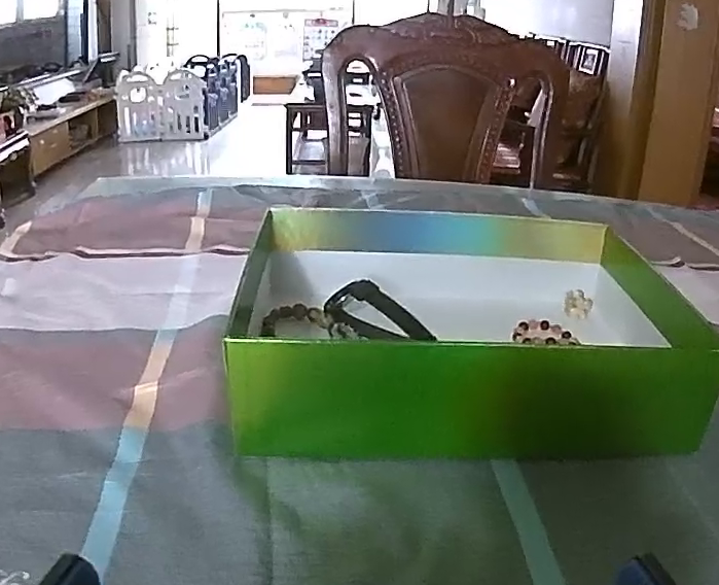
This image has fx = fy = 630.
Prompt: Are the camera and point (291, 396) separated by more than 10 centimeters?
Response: yes

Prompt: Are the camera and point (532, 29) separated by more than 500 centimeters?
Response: no

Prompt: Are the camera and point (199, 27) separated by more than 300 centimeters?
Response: yes

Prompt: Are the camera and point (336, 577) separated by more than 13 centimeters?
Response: yes

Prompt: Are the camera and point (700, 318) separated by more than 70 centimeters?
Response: no

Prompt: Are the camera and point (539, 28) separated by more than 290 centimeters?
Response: yes

